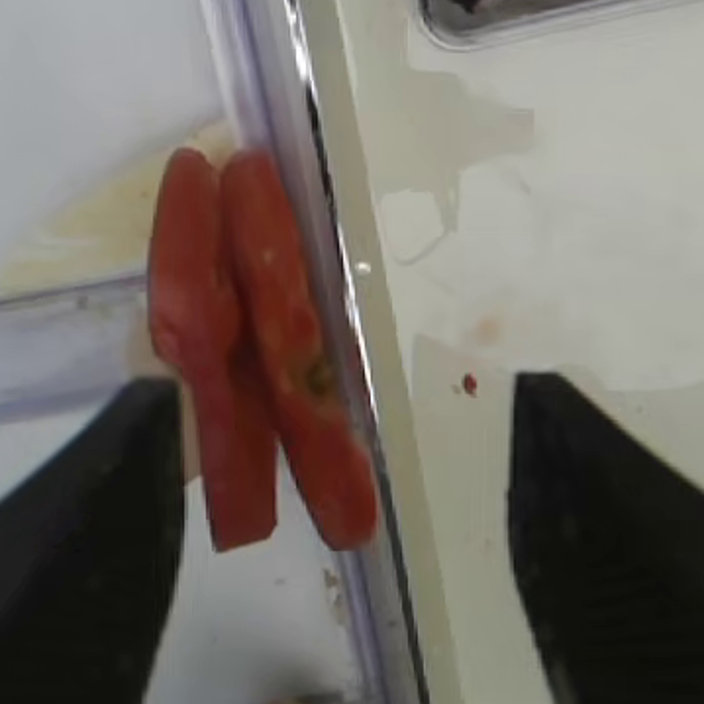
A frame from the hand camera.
The TCP reaches the tomato slice at (332, 473) after a tool-frame translation of 0.1 inches to the left, 2.1 inches down and 2.7 inches forward.
